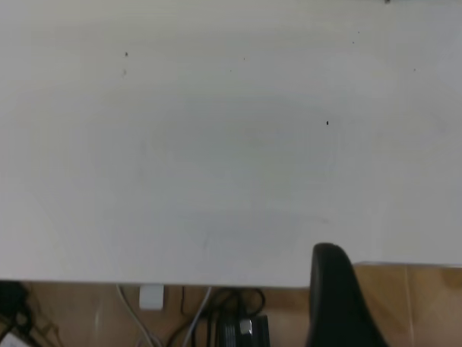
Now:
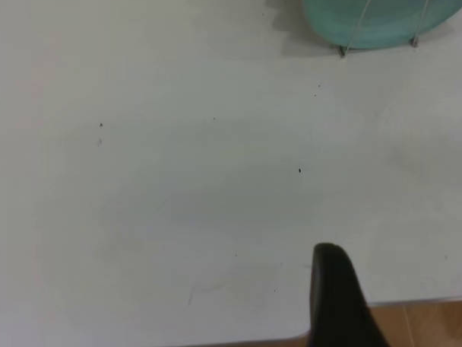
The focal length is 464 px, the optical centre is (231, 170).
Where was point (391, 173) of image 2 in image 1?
[422, 135]
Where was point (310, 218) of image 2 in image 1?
[332, 173]
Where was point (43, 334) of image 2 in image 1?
[62, 260]
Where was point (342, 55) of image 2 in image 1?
[387, 0]
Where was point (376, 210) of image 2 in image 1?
[401, 171]
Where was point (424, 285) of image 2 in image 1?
[438, 251]
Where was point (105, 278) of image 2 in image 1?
[124, 213]
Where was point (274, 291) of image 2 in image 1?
[289, 241]
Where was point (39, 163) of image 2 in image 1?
[61, 89]
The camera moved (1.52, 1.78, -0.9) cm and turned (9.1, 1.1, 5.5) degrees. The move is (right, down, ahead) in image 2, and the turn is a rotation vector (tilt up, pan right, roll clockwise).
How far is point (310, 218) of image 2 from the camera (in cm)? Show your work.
In image 1: (332, 173)
Lens distortion: small
Corrected for the turn = (332, 173) rotated by (-9.1, -1.1, -5.5) degrees = (327, 238)
Disparity in y = 238 - 218 = 20 px
Pixels from centre = 238 - 170 = 68 px
Depth = (focal length * move down - pixels from centre * move ahead) / disparity = (464 * 1.78 - 68 * (-0.9)) / 20 = (825.92 - (-61.2)) / 20 = 887.12 / 20 = 44.4 cm
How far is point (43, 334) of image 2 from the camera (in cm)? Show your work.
In image 1: (62, 260)
Lens distortion: small
Corrected for the turn = (62, 260) rotated by (-9.1, -1.1, -5.5) degrees = (57, 358)
Disparity in y = 358 - 334 = 24 px
Pixels from centre = 358 - 170 = 188 px
Depth = (focal length * move down - pixels from centre * move ahead) / disparity = (464 * 1.78 - 188 * (-0.9)) / 24 = (825.92 - (-169.2)) / 24 = 995.12 / 24 = 41.5 cm
